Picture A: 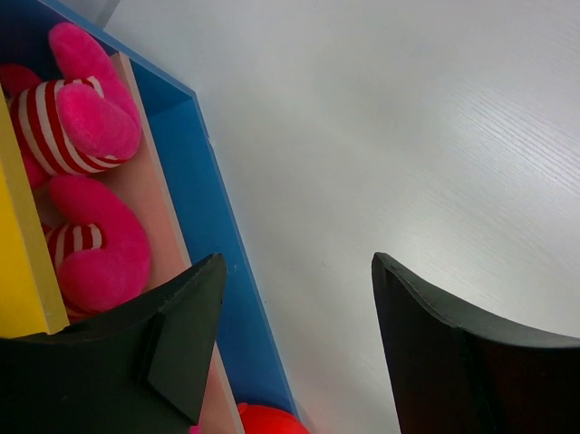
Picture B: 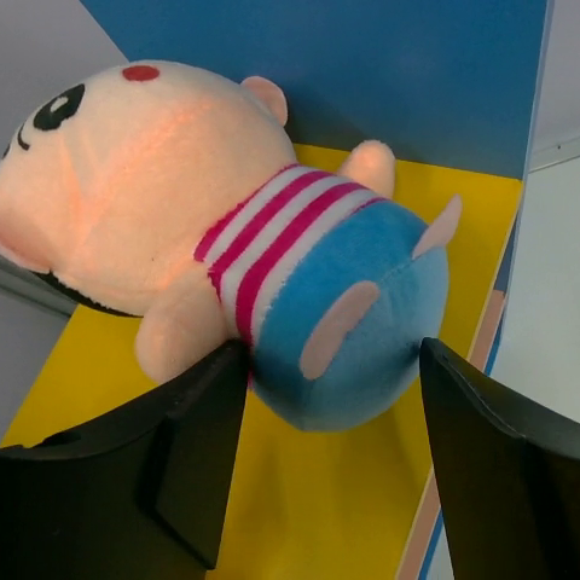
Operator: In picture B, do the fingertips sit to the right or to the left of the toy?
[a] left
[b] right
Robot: [b] right
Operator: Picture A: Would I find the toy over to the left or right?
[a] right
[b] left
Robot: [b] left
